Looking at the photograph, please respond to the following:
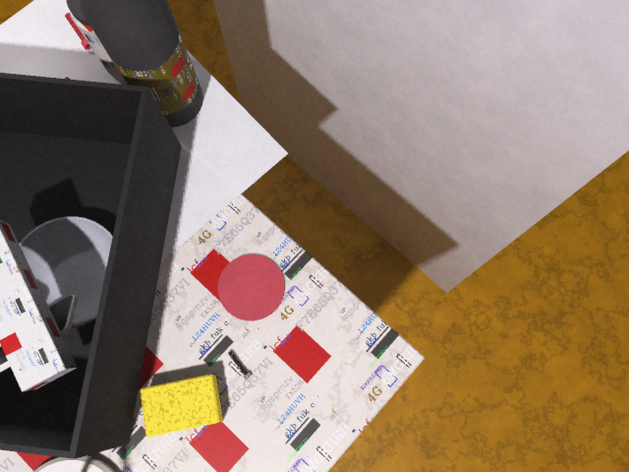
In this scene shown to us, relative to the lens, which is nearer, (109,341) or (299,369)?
(109,341)

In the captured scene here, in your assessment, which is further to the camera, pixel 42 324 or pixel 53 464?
pixel 53 464

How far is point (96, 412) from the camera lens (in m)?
0.633

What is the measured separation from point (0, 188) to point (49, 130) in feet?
0.345

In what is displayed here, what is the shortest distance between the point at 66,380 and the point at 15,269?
18.5 cm

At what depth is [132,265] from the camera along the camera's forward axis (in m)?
0.695

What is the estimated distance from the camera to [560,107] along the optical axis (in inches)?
28.49

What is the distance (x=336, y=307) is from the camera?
792 mm

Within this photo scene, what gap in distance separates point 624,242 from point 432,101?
1.082 m

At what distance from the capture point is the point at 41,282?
793mm

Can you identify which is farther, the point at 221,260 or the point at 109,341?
the point at 221,260

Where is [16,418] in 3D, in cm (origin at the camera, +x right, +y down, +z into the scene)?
(-37.4, 22.8, 75.7)

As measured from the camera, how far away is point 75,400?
76.2 cm

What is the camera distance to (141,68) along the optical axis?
27.61 inches

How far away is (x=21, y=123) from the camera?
81.8 cm

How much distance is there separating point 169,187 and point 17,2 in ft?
4.997

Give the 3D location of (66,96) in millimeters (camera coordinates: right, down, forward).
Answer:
(-296, -166, 721)
